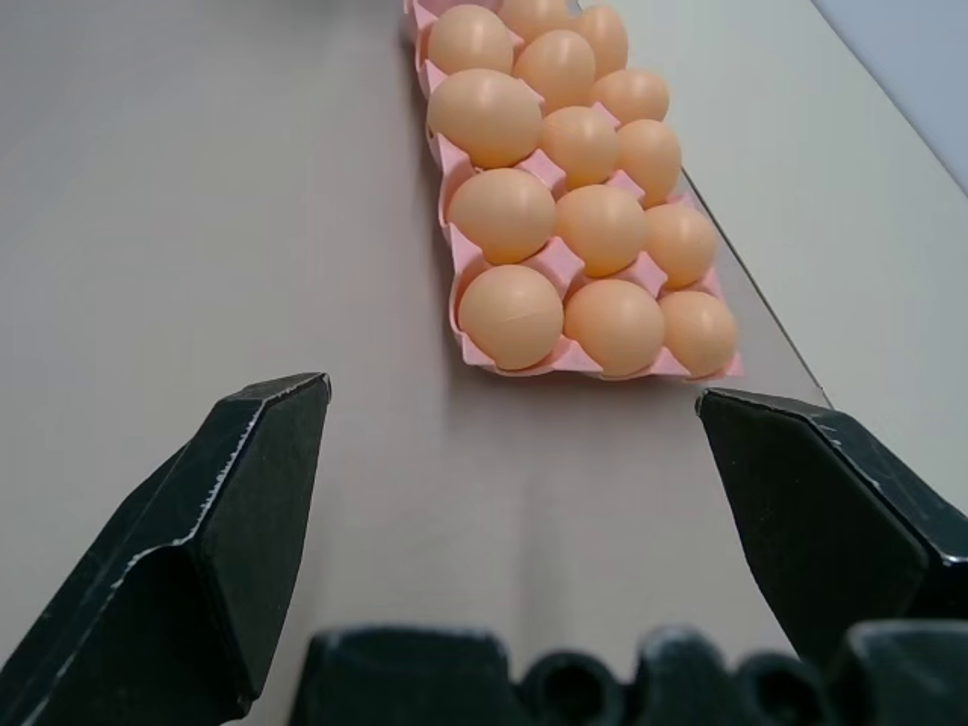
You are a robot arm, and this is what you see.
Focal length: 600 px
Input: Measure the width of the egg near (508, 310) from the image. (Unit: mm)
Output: About 39 millimetres.
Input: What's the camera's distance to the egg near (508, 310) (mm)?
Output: Depth: 208 millimetres.
